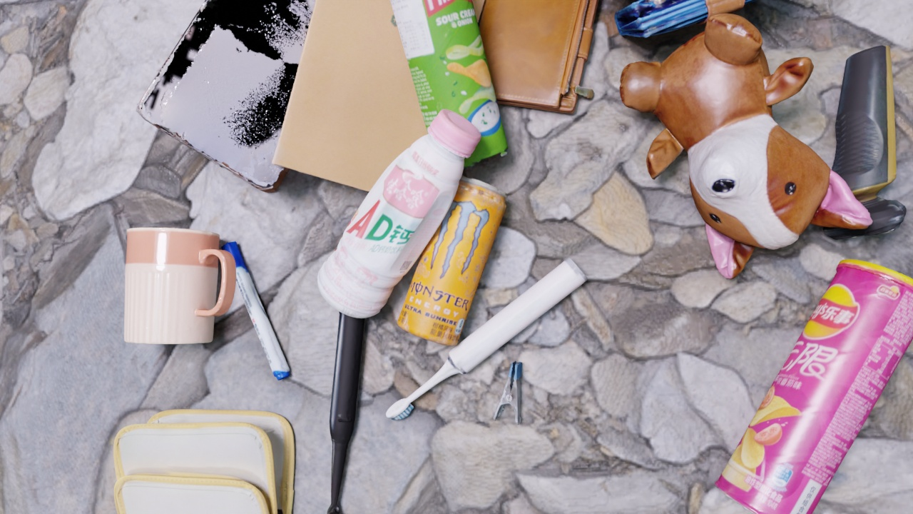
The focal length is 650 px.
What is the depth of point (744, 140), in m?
0.46
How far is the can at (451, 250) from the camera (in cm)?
58.9
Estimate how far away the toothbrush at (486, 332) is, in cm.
59.2
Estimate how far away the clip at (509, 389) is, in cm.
58.6
